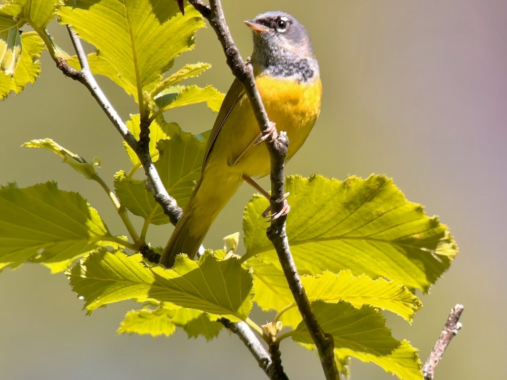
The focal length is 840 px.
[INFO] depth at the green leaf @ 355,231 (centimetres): 30.2
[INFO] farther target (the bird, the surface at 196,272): bird
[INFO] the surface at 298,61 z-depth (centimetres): 40.4
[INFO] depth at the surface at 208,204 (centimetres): 40.8
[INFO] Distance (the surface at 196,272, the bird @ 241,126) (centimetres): 12.1
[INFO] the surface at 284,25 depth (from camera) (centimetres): 43.7
